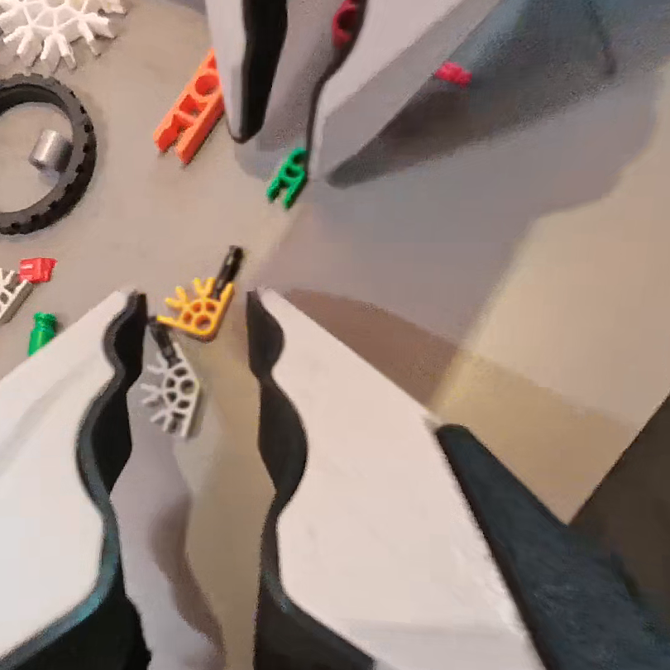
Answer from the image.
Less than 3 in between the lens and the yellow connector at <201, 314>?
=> No
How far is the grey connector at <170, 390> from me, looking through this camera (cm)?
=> 15.3 cm
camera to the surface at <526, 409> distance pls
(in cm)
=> 15.2 cm
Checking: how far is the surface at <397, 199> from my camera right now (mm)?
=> 166 mm
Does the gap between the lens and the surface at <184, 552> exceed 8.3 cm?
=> Yes
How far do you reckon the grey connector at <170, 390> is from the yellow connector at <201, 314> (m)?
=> 0.019 m
